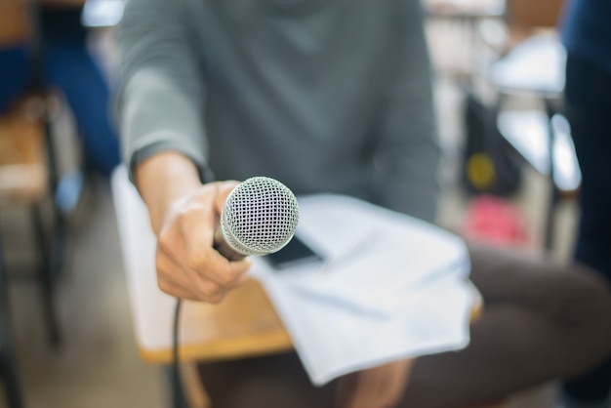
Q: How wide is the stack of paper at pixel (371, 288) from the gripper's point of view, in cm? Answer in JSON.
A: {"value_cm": 16.9}
